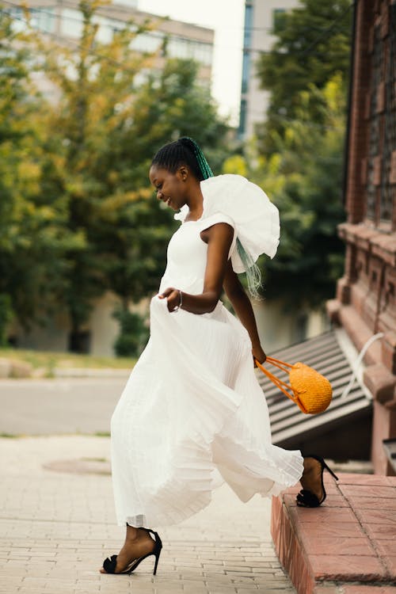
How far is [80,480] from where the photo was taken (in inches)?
340

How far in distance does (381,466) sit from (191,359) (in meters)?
3.94

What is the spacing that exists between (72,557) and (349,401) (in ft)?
14.7

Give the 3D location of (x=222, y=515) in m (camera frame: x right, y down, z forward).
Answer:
(0.17, 1.53, 6.83)

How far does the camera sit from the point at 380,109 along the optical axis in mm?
10508

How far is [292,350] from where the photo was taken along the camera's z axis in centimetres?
1254

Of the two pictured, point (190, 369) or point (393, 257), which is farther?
point (393, 257)

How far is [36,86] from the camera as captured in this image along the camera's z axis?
96.5 feet

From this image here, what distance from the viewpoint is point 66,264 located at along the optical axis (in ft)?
102

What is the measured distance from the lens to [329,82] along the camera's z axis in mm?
34500

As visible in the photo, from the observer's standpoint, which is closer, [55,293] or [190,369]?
[190,369]

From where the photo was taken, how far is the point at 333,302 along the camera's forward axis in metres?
13.4

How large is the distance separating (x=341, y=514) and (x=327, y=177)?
33621 millimetres

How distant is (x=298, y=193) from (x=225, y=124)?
430cm

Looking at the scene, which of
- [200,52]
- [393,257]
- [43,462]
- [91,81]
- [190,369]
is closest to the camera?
[190,369]

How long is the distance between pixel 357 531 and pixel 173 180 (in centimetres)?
180

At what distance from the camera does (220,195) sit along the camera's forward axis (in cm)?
455

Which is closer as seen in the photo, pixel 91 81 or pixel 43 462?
pixel 43 462

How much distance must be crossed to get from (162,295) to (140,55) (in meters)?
30.9

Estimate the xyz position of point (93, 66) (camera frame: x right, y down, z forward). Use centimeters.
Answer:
(-348, -766, 3225)

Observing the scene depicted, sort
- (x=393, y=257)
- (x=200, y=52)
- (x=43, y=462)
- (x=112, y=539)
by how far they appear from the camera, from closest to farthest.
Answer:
1. (x=112, y=539)
2. (x=393, y=257)
3. (x=43, y=462)
4. (x=200, y=52)

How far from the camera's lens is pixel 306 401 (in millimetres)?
4500

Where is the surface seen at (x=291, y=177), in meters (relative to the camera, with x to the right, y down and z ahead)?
(3.69, -4.75, 38.50)
